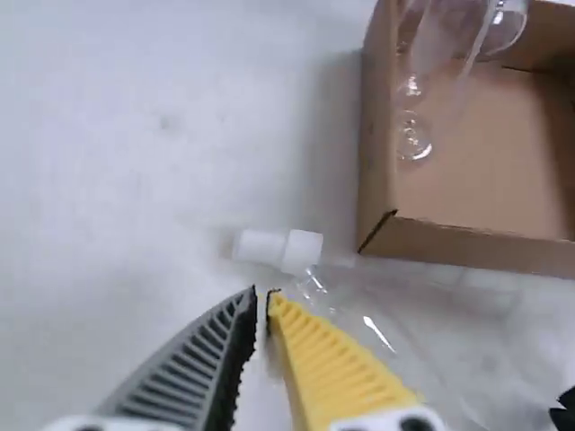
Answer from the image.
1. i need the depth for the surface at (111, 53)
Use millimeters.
around 256 millimeters
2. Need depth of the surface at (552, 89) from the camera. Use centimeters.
around 27.1 centimeters
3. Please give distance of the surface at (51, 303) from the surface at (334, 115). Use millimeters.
around 182 millimeters
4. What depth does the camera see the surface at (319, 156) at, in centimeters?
around 23.6 centimeters
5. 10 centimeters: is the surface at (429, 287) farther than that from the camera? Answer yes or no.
yes
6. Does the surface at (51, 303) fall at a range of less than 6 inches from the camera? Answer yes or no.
no
